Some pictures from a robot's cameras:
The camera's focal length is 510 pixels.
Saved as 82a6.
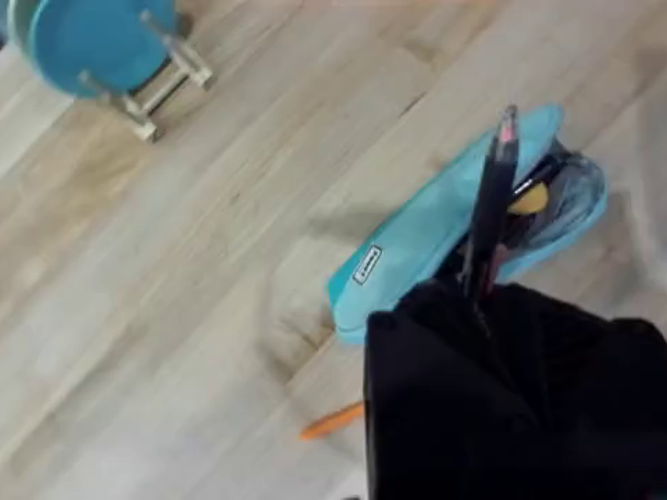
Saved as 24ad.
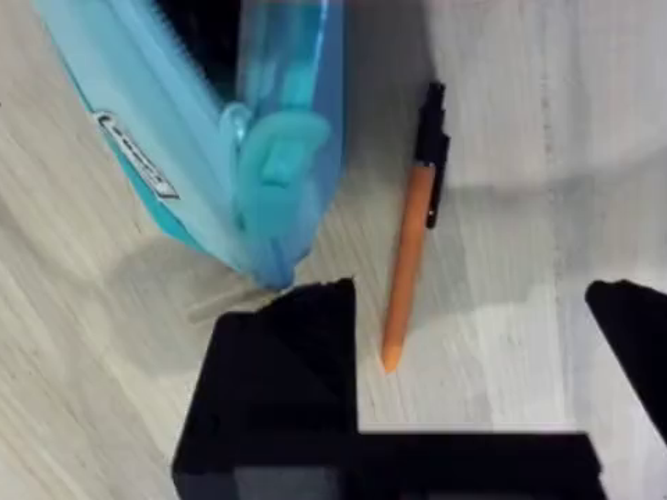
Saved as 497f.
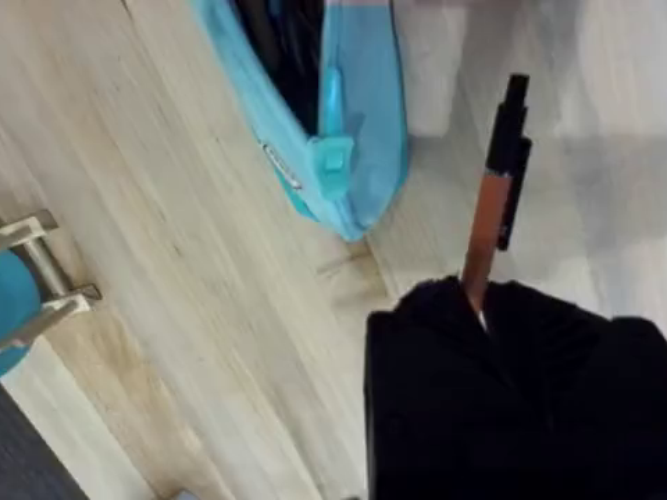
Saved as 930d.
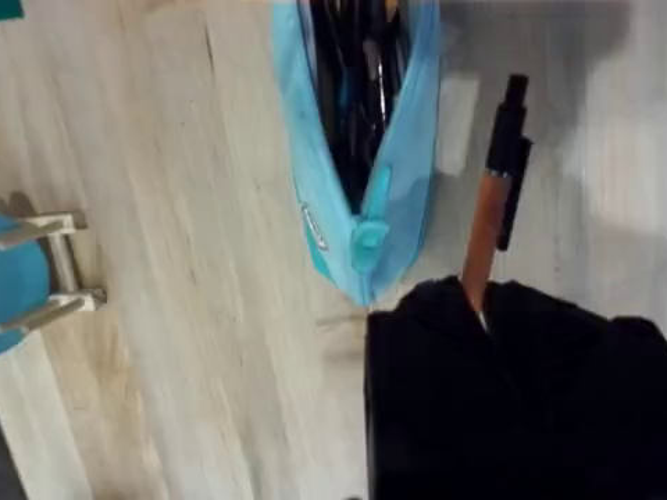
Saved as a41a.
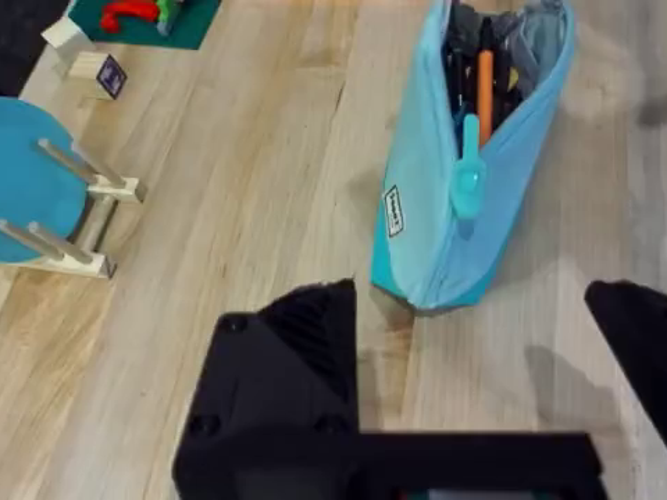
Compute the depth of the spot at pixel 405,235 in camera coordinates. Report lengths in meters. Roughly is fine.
0.32 m.
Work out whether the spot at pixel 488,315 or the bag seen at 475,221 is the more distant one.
The spot at pixel 488,315.
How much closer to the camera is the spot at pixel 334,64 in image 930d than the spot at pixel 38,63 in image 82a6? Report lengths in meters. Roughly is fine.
0.07 m.
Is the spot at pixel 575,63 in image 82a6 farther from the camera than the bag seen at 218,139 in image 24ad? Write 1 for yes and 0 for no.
1
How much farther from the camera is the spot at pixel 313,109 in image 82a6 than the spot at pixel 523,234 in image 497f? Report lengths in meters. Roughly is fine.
0.13 m.
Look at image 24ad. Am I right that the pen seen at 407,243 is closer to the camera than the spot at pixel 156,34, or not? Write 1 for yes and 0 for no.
0
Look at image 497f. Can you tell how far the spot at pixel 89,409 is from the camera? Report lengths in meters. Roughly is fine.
0.50 m.
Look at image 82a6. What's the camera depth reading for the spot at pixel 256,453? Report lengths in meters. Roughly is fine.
0.44 m.
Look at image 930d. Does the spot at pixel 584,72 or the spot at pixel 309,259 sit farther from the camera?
The spot at pixel 309,259.
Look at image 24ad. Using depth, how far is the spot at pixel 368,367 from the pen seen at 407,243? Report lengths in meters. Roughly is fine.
0.08 m.
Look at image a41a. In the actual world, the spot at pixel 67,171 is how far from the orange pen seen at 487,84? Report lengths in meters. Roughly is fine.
0.32 m.
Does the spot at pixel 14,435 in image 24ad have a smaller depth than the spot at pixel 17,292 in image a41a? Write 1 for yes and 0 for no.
1
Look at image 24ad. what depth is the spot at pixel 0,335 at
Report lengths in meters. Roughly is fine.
0.24 m.
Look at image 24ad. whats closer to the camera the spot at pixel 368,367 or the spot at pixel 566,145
The spot at pixel 566,145.
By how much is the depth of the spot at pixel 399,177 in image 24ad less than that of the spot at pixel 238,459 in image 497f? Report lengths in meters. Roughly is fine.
0.26 m.
